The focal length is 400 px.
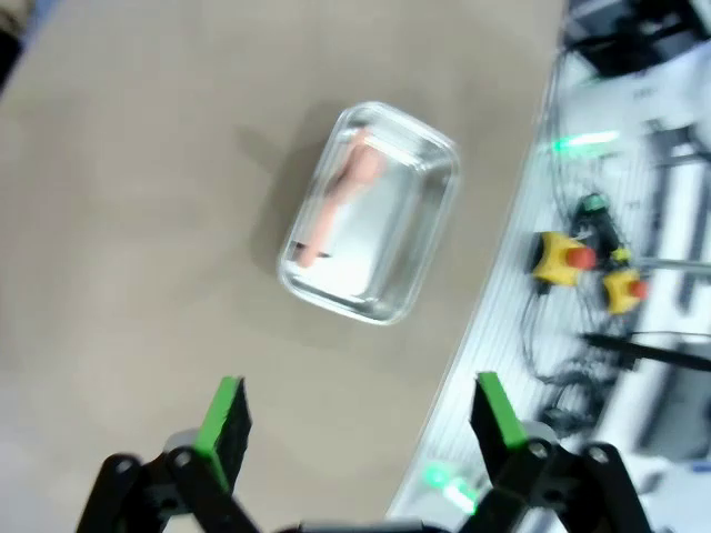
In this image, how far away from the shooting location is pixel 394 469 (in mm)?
453

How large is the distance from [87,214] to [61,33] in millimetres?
204

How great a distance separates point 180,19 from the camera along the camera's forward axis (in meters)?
0.328

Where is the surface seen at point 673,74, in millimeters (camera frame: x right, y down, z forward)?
(504, -312, 436)

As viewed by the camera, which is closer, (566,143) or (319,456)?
(319,456)

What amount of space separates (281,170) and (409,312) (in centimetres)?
20.3

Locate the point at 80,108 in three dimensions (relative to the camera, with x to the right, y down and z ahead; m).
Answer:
(-0.267, -0.160, 0.307)

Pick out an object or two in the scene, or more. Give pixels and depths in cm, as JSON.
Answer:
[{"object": "pan", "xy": [369, 211], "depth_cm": 41.3}]

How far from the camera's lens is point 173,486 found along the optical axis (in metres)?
0.084

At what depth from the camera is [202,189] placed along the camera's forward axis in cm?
35.7

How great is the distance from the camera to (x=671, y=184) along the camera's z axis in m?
0.796

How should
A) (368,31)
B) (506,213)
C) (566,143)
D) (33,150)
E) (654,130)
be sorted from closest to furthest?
1. (33,150)
2. (368,31)
3. (506,213)
4. (654,130)
5. (566,143)

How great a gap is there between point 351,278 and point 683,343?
104.8 cm

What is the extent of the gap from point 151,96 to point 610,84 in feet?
2.337

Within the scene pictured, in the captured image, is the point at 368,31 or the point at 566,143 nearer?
the point at 368,31

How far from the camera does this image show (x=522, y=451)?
9.5 centimetres

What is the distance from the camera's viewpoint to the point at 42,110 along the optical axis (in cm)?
29.2

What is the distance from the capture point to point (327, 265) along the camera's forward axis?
403mm
